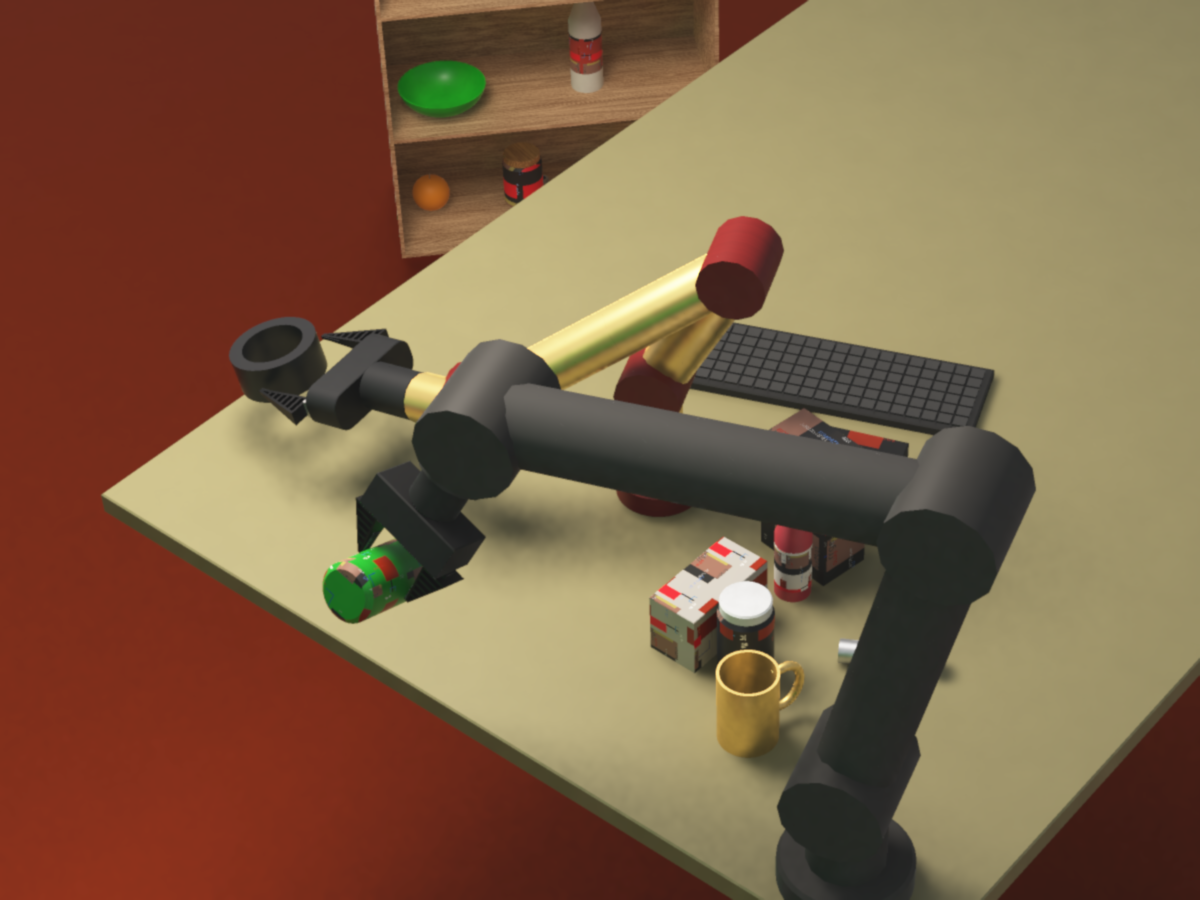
Query: How far away does the jar at pixel (370, 582) sit from the point where this was shot? I need it in meters. No need to be exact.
Result: Approximately 2.5 m
Query: Could you figure out which of the keyboard at pixel (844, 380) and the mug at pixel (751, 701) is farther away?
Result: The keyboard
Query: Work out how far pixel (15, 52) is from the camera's viewpoint. I need it in meters. No need to be exact.
Result: Approximately 5.4 m
Query: Find the depth of the bottle at pixel (792, 564). I need it in meters. No need to be exact.
Result: Approximately 2.8 m
Query: Give me the depth of pixel (792, 346). I need it in meters. No need to be exact.
Result: Approximately 3.2 m
Query: Does pixel (857, 869) appear closer to the camera than pixel (80, 423) in this picture? Write 1 for yes and 0 for no.
Result: 1
